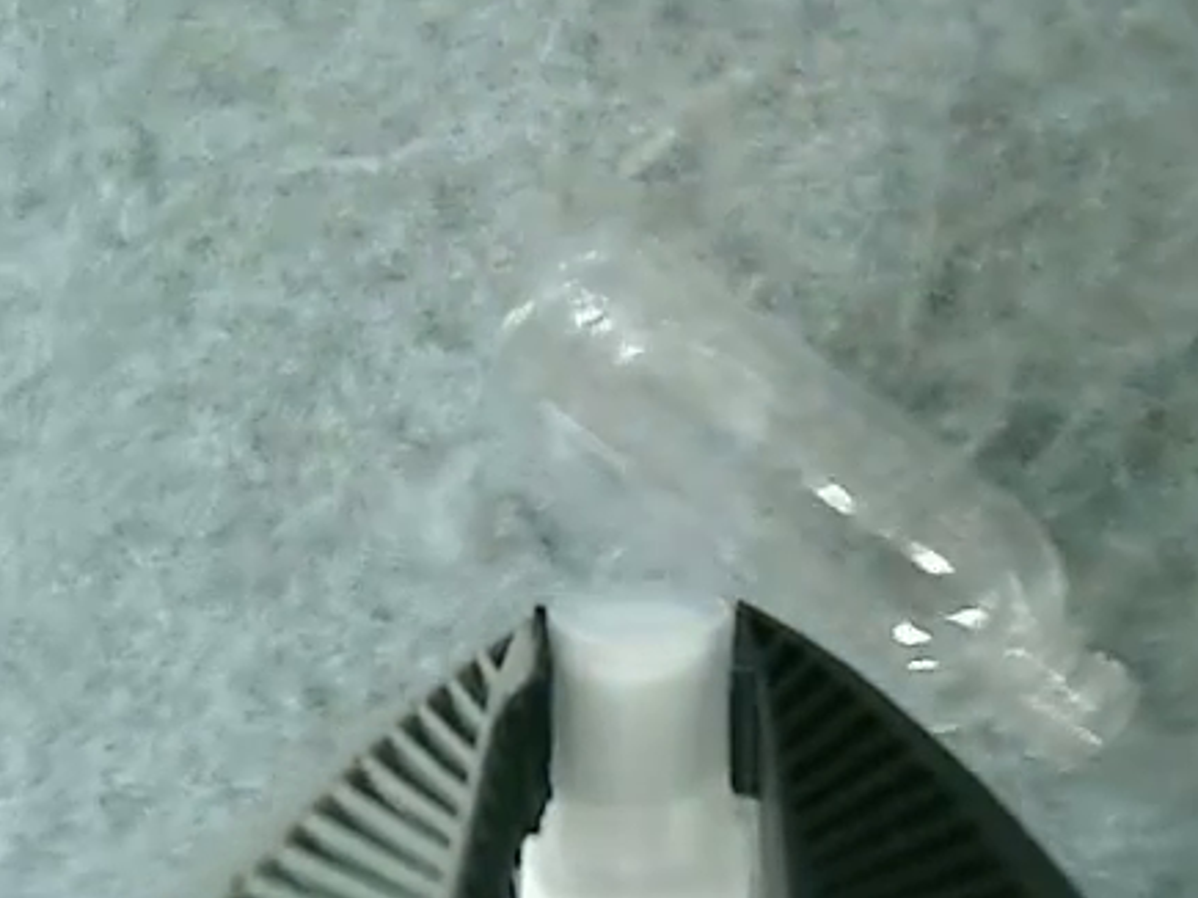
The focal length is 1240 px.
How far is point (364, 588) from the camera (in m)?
0.22
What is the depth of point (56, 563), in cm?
23.3
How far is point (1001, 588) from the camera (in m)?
0.21
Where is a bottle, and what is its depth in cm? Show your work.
Position in the image: (827, 505)
Edges: (528, 291), (1121, 726)
Size in pixels = √((1121 − 528)² + (726 − 291)²) = 735 px
Physical size ≈ 12.6 cm
Depth = focal length × physical size ÷ size in pixels = 1240 × 12.6 ÷ 735 = 21.3 cm
